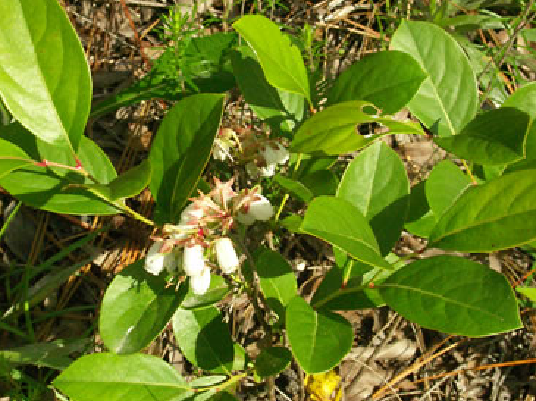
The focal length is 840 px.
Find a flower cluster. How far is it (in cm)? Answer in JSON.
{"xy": [206, 235], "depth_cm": 27.8}
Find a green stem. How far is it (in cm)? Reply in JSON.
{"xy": [223, 384], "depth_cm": 31.7}
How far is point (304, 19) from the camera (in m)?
0.453
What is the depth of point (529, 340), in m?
0.411
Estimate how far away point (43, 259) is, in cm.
40.9
